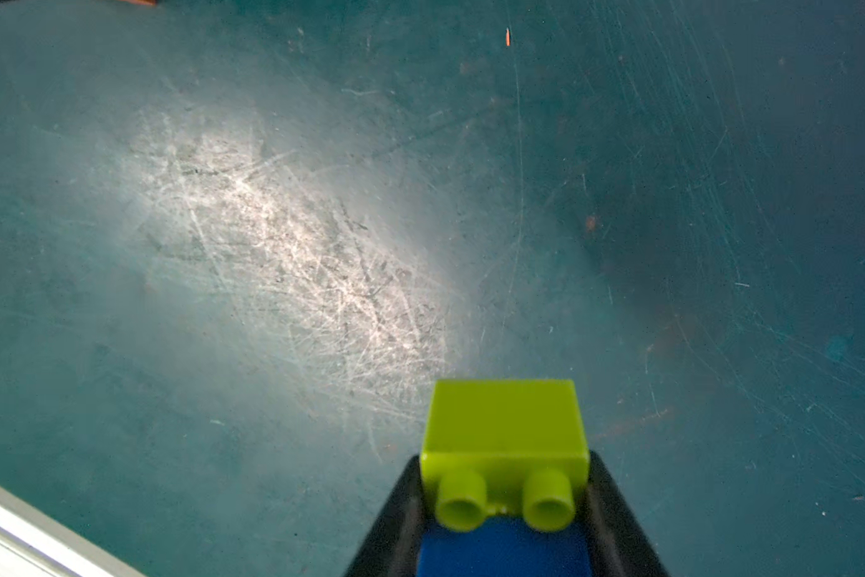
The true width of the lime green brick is 0.032 meters.
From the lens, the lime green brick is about 0.079 meters away.
